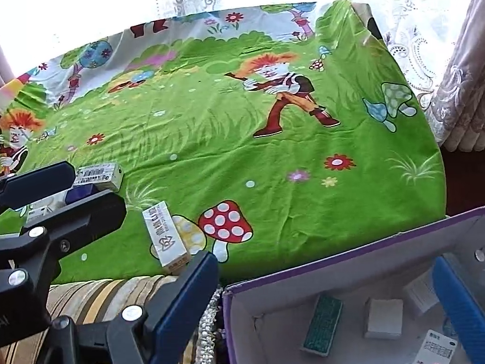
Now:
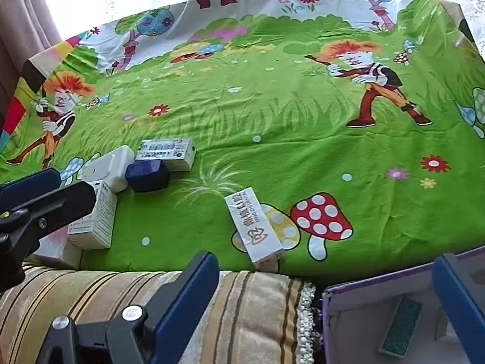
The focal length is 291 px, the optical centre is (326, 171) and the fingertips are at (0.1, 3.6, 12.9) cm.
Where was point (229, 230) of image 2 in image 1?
[148, 241]
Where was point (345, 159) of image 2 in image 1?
[249, 167]
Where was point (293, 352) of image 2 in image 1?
[194, 344]
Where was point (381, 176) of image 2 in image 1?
[283, 180]
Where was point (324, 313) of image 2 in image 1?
[224, 309]
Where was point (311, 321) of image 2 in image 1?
[213, 317]
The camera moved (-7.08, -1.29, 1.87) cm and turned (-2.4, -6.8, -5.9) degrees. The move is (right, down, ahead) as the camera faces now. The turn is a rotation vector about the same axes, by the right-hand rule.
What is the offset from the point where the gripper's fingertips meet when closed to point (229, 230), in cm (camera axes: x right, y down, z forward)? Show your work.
Match in image 1: (148, 241)
Lens distortion: too large to triangulate
Estimated depth ≈ 27.1 cm
Right of the camera ≈ -9.5 cm
Down from the camera ≈ 5.8 cm
Offset = (right, down, depth) − fingertips = (-9.5, 5.8, 27.1) − (0.1, 3.6, 12.9) = (-9.6, 2.2, 14.2) cm
Is that point where the fingertips would close? no
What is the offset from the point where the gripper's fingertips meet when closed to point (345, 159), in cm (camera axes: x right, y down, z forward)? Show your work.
Match in image 1: (249, 167)
Lens distortion: small
With the camera's turn undone = (249, 167) rotated by (2.4, 6.8, 5.9) degrees = (286, 149)
Shift in x = 286 − 345 = -59 px
Pixels from centre = 286 − 326 = -40 px
Depth = (focal length × move right − pixels from centre × move ahead) / shift = (291 × (-7.08) − (-40) × 1.87) / (-59) = (-2060.28 − (-74.8)) / (-59) = -1985.48 / (-59) = 33.7 cm
Right of the camera = (x − centre x) × depth / focal length = (345 − 326) × 33.7 / 291 = 2.2 cm
Down from the camera = (y − centre y) × depth / focal length = (159 − 171) × 33.7 / 291 = -1.4 cm
Offset = (right, down, depth) − fingertips = (2.2, -1.4, 33.7) − (0.1, 3.6, 12.9) = (2.1, -5.0, 20.8) cm
Is that point where the fingertips would close? no
